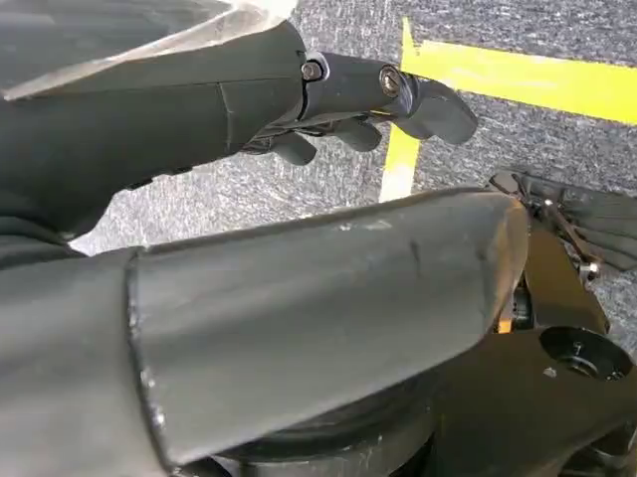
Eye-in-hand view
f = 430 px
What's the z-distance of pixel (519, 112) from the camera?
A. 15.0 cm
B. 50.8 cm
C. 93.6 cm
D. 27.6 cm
B

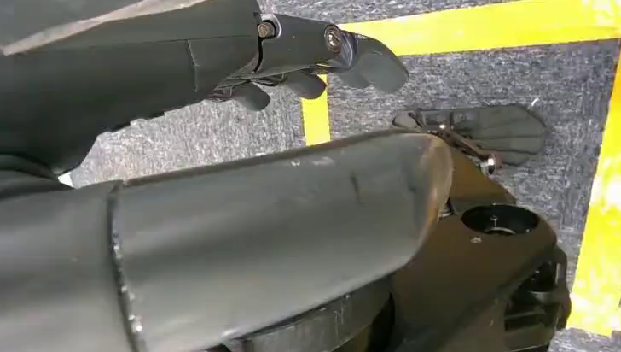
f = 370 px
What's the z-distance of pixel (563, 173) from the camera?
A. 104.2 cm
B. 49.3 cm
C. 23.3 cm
B

